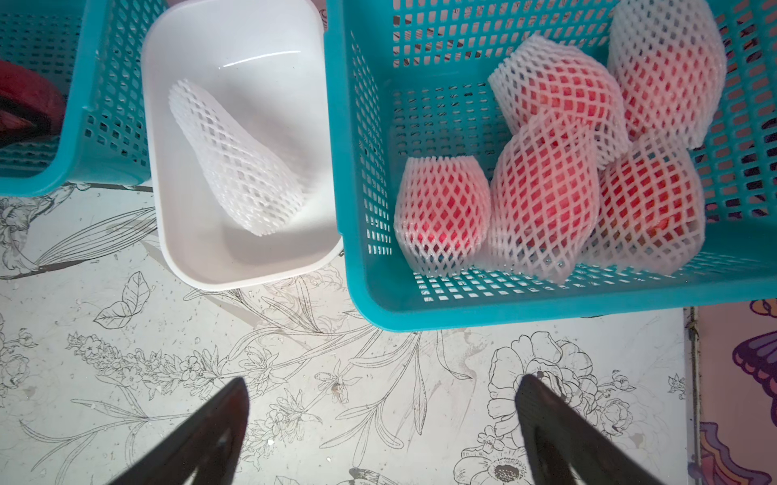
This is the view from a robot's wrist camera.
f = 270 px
Find the gripper displacement, left-right and up-down in the camera view, that aligns it with the white plastic tray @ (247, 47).
A: 14.5 cm right; 12.7 cm up B: 14.5 cm left; 12.7 cm down C: 14.5 cm left; 12.7 cm up D: 14.5 cm right; 12.7 cm down

C

How much more must the gripper move forward for its fingers to be level with the white plastic tray?
A: 27.6 cm B: 41.4 cm

A

